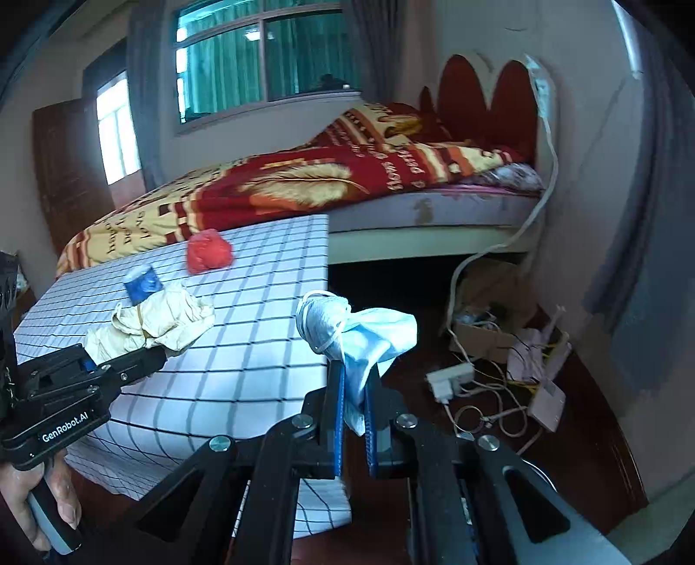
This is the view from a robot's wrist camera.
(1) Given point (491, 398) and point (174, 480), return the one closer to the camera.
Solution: point (174, 480)
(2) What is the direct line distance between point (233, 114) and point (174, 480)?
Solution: 230.0 cm
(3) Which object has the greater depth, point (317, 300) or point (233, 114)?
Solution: point (233, 114)
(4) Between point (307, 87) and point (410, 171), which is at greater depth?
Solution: point (307, 87)
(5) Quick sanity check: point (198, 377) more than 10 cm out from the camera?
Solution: yes
